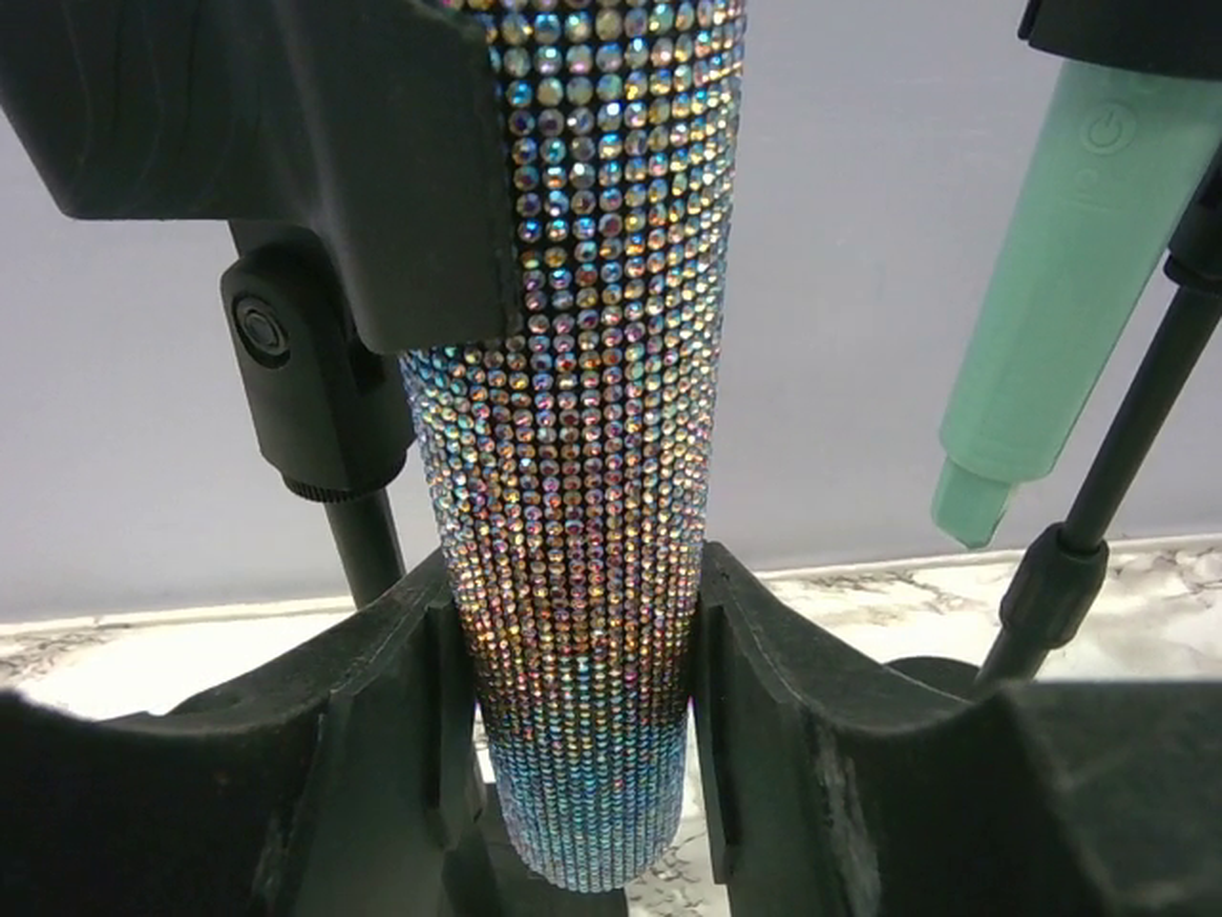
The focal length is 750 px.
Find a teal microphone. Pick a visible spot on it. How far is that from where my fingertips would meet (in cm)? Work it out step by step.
Where the fingertips would meet: at (585, 562), depth: about 14.9 cm
Teal microphone: at (1127, 148), depth: about 14.9 cm
Ahead = object depth - fingertip depth = 14.9 - 14.9 = 0.0 cm
Right of the fingertips: about 10.9 cm
Down from the fingertips: about -8.3 cm
Total distance = sqrt(ahead^2 + right^2 + down^2) = sqrt(0.0^2 + 10.9^2 + (-8.3)^2) = 13.7 cm
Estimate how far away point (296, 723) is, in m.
0.07
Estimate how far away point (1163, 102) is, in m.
0.14
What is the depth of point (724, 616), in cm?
10.4
